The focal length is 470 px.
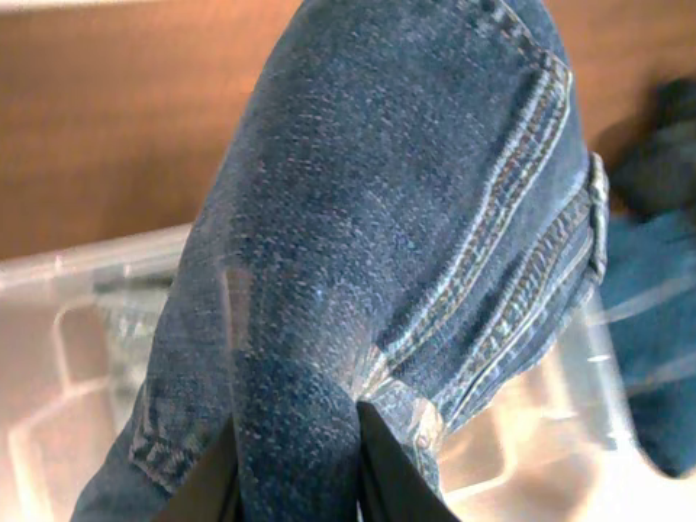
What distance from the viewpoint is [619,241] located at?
0.423 metres

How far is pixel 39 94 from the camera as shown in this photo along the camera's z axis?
15.10 inches

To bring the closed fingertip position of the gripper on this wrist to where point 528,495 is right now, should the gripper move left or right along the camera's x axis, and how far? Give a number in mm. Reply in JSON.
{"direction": "right", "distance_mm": 164}

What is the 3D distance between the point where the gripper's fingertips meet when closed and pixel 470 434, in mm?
357

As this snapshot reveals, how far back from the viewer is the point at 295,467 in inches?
2.76

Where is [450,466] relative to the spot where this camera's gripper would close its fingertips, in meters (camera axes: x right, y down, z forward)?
(0.094, 0.140, 0.310)

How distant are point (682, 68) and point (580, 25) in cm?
12.8

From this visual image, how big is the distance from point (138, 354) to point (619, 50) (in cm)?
57.5

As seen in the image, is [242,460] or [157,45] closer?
[242,460]

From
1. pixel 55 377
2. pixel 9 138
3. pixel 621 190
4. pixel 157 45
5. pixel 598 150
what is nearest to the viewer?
pixel 55 377

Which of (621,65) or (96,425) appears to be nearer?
(96,425)

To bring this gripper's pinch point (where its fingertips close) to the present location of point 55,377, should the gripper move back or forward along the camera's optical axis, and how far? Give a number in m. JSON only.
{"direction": "forward", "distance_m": 0.253}

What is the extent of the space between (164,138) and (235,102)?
72 mm

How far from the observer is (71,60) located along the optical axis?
39.3 cm

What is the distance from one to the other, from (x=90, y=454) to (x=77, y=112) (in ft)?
0.934

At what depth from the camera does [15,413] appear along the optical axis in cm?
30.3

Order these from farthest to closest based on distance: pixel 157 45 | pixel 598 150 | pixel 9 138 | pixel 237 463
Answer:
pixel 598 150 > pixel 157 45 > pixel 9 138 > pixel 237 463

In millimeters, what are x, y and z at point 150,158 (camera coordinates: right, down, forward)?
(-174, -90, 399)

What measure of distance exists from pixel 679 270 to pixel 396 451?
447mm

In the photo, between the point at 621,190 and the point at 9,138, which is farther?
the point at 621,190

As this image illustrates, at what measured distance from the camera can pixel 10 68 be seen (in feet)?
1.249

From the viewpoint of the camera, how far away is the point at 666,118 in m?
0.504

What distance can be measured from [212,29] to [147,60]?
0.219ft

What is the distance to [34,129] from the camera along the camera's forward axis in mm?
379

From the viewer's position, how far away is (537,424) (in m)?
0.428

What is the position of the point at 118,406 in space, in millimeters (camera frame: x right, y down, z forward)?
(-181, 115, 357)

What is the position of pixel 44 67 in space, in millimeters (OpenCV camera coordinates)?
(-264, -169, 387)
